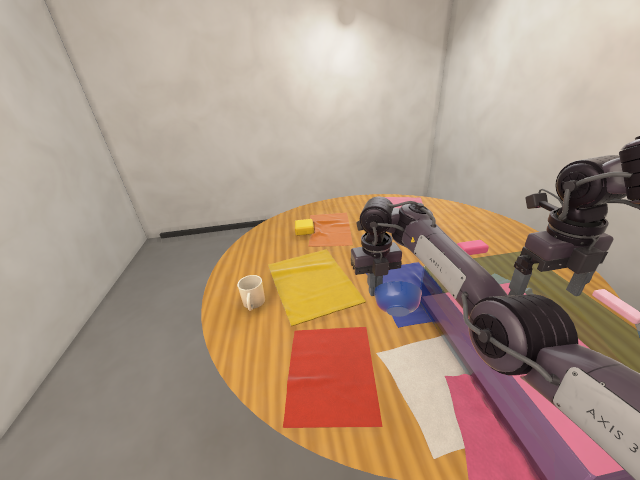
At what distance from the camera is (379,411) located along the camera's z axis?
647mm

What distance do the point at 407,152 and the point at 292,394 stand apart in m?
2.787

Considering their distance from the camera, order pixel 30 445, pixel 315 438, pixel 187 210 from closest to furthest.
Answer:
1. pixel 315 438
2. pixel 30 445
3. pixel 187 210

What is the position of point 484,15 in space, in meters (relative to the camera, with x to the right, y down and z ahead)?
(1.187, -1.620, 2.065)

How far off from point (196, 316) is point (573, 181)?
81.33 inches

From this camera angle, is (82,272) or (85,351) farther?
(82,272)

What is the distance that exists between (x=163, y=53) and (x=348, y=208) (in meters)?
2.009

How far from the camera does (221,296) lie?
102.5cm

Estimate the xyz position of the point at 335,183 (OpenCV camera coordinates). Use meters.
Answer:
(0.163, -0.595, 3.015)

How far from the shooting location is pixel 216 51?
7.543 ft

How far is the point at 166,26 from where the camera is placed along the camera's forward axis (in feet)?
7.136

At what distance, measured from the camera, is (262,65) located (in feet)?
7.857

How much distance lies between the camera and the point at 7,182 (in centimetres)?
155.3

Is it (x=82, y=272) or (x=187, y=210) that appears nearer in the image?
(x=82, y=272)

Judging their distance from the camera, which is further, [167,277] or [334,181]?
[334,181]

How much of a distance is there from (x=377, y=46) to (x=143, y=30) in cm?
185.4

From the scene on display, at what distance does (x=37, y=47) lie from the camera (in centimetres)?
188.5

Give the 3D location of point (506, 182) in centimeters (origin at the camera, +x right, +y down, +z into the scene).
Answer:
(135.0, -41.6, 207.2)

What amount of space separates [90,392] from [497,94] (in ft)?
10.331

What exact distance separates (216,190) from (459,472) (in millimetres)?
2809

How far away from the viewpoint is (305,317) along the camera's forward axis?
2.969ft

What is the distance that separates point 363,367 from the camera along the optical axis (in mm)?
746

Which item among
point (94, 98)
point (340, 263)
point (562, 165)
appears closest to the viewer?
point (340, 263)
